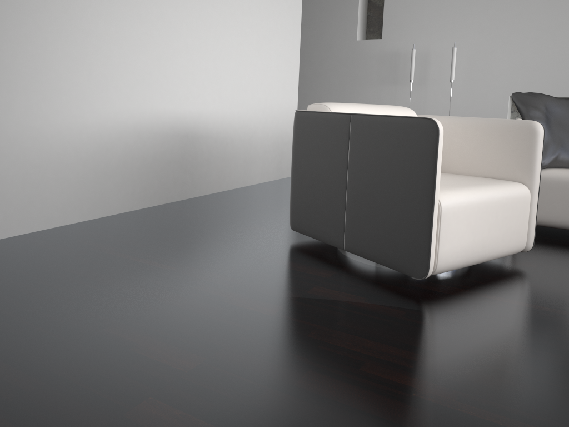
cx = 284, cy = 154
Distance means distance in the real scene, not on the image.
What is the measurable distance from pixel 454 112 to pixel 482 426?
460 centimetres

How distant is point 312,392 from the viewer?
1177 mm

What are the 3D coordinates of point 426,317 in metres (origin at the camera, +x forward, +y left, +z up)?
(1.63, -0.47, -0.54)

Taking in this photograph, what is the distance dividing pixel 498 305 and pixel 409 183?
0.53 meters

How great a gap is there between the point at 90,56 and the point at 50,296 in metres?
1.43

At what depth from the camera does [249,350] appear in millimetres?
1363

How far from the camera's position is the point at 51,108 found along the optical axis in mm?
2477

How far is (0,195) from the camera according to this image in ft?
7.51

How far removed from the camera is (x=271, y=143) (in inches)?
171

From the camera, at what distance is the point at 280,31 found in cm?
431

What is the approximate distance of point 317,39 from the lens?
240 inches

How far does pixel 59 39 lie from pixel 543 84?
4428mm

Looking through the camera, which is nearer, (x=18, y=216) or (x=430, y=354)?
(x=430, y=354)

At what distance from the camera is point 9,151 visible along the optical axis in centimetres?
231

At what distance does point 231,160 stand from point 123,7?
4.78ft

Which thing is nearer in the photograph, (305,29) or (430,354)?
(430,354)

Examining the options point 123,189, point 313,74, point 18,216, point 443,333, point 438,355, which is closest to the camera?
point 438,355

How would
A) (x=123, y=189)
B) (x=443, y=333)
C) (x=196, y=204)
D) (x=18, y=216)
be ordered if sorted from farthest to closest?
(x=196, y=204) > (x=123, y=189) > (x=18, y=216) > (x=443, y=333)

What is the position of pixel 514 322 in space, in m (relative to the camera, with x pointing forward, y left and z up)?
(1.62, -0.76, -0.55)

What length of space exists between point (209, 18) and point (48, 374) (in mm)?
2726

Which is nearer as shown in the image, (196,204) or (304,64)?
(196,204)

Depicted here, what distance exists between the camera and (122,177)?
291 centimetres

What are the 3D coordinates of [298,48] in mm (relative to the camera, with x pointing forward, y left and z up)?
(4620, -134, 1007)
